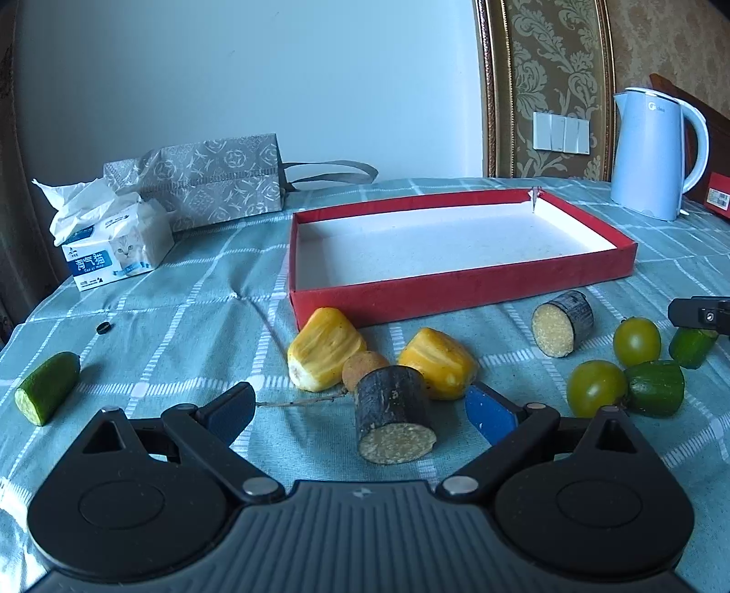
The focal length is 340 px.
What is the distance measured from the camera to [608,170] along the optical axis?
0.667m

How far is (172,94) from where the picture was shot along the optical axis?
59.1cm

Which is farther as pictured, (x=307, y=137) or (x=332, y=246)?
(x=307, y=137)

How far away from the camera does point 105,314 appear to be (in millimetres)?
273

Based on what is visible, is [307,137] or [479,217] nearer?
[479,217]

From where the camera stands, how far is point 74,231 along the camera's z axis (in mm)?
308

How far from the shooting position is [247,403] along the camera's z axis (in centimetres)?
12.6

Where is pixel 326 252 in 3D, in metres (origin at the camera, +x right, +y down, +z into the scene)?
(-0.034, -0.051, 0.336)

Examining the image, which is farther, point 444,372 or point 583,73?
point 583,73

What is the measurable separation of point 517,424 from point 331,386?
11.1cm

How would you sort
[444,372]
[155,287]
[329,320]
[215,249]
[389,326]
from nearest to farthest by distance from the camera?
[444,372] < [329,320] < [389,326] < [155,287] < [215,249]

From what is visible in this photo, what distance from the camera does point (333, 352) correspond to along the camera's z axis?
0.613 feet

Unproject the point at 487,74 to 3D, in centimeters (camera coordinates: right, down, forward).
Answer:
(25.8, -47.0, 54.9)

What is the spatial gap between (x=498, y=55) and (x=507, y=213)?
1.436ft

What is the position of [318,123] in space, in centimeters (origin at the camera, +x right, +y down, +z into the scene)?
(-9.4, -39.8, 67.4)

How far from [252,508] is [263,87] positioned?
787 mm

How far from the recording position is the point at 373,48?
589 millimetres

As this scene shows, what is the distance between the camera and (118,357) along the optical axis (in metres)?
0.220

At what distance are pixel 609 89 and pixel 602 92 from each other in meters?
0.027

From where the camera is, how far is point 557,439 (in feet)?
0.262

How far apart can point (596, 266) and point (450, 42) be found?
0.656 metres

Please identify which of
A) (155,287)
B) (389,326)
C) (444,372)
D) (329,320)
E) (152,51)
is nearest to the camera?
(444,372)

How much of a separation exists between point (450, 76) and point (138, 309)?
751mm
